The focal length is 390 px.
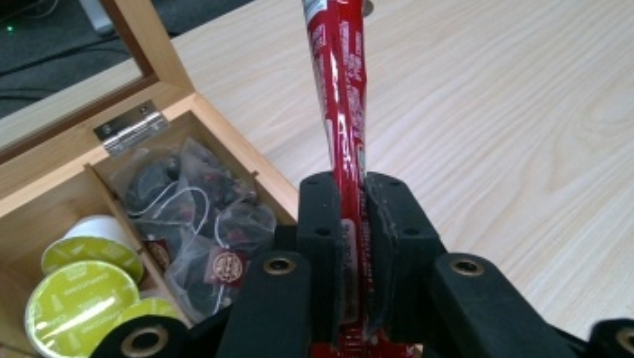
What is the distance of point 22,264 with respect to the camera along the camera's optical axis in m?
0.224

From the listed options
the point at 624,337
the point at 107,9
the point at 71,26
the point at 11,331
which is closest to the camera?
the point at 624,337

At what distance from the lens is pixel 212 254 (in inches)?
7.88

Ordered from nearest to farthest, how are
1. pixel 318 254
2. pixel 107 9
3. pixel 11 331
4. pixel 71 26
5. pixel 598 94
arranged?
1. pixel 318 254
2. pixel 11 331
3. pixel 107 9
4. pixel 598 94
5. pixel 71 26

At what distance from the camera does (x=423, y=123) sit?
0.331m

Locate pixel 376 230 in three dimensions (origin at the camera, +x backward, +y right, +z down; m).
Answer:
(-0.091, 0.014, 0.012)

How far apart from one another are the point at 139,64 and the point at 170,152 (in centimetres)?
5.6

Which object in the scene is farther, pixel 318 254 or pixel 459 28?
pixel 459 28

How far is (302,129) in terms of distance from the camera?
0.333 meters

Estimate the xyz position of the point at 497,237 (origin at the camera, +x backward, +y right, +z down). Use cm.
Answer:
(-26.8, 12.4, 4.0)

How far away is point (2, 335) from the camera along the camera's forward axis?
173 mm

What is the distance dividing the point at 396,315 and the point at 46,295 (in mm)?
201

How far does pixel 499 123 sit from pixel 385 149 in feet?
0.328

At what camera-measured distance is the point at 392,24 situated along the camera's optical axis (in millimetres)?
414

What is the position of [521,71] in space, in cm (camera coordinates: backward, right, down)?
(-36.4, 19.0, -10.0)

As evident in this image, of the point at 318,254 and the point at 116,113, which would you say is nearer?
the point at 318,254

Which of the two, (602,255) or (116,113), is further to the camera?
(602,255)

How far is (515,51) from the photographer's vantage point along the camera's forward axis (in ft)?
1.248

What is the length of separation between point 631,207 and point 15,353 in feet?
1.246

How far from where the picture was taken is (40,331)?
19.3 cm

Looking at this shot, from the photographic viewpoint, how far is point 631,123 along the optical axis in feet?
1.061

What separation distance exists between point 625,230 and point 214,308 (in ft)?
0.904

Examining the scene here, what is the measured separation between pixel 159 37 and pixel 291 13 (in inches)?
9.02
